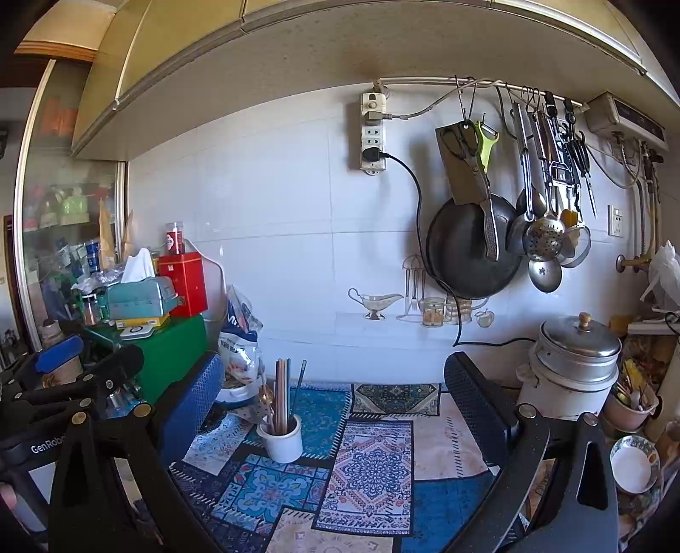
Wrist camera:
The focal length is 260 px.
Q1. If I'm looking through this camera, how far away is the surface at (420,322)? (Unit: centimetres) Tell me briefly.
A1. The surface at (420,322) is at a depth of 61.8 cm.

Q2. I want to know how far the surface at (168,204) is from the camera. (Unit: centimetres) Tell me briefly.
A2. The distance from the camera to the surface at (168,204) is 75.4 cm.

Q3. How much distance separates the camera from the surface at (467,297)? (Unit: centimetres) Tell me briefly.
A3. Relative to the camera, the surface at (467,297) sits at a depth of 53.1 cm.

